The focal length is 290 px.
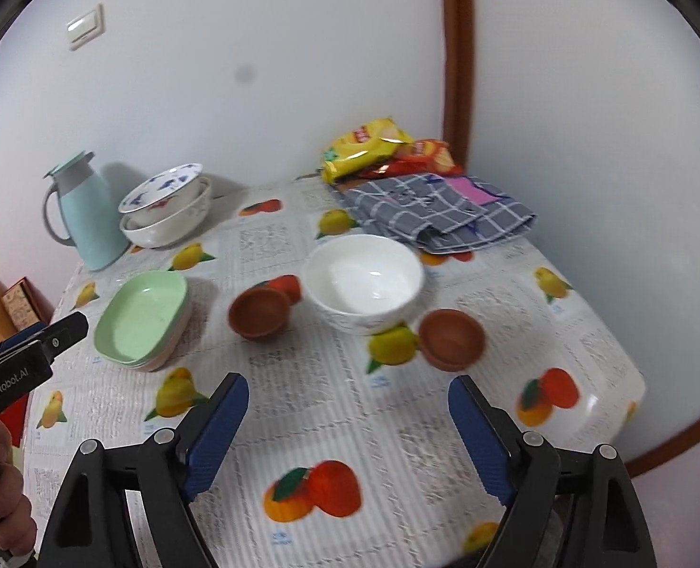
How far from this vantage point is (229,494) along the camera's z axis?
7.44 inches

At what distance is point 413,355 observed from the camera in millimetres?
289

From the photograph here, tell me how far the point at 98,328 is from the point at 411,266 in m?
0.411

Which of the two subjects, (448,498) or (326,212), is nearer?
(448,498)

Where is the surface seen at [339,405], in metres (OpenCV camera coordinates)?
(-0.010, 0.112, 0.252)

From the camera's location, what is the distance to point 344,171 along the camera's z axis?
531mm

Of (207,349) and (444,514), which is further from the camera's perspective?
(207,349)

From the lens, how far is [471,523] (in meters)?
0.163

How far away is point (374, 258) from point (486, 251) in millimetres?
186

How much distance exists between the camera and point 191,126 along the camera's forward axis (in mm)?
481

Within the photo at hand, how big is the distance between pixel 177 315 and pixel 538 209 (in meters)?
0.653

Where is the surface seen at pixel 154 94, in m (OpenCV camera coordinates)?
(-0.392, -0.393, 0.398)

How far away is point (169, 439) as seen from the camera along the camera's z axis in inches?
2.47

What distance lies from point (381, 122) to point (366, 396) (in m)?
0.499

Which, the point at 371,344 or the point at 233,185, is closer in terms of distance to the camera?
the point at 371,344

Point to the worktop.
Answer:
(438,451)

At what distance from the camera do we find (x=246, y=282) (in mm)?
380

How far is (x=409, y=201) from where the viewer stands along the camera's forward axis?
1.460ft
